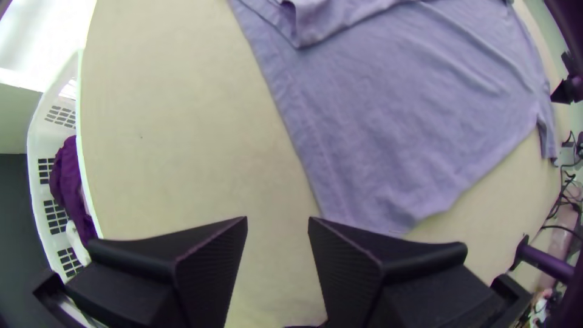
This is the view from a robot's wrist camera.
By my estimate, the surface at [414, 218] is 15.9 centimetres from the camera.
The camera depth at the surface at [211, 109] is 17.6 centimetres.
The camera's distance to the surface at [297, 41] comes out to 16.1 centimetres.
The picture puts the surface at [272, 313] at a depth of 17.8 centimetres.
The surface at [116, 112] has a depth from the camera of 19.0 centimetres.
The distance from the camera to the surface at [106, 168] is 19.5 centimetres.
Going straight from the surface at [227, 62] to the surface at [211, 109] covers 4.7 centimetres.
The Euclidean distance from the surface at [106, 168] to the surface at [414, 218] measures 34.1 centimetres.
